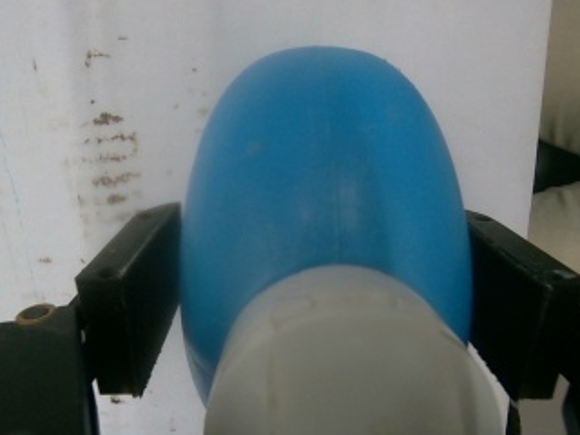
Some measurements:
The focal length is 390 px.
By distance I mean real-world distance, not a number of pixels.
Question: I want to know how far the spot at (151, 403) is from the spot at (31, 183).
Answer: The distance is about 15.8 centimetres.

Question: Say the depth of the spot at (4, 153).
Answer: I'd estimate 21.7 centimetres.

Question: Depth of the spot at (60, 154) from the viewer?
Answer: The depth is 21.8 centimetres.

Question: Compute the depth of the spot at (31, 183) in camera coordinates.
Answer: Its depth is about 22.1 centimetres.

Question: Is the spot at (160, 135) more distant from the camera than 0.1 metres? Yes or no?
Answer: Yes.

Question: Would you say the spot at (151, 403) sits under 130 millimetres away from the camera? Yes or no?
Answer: No.

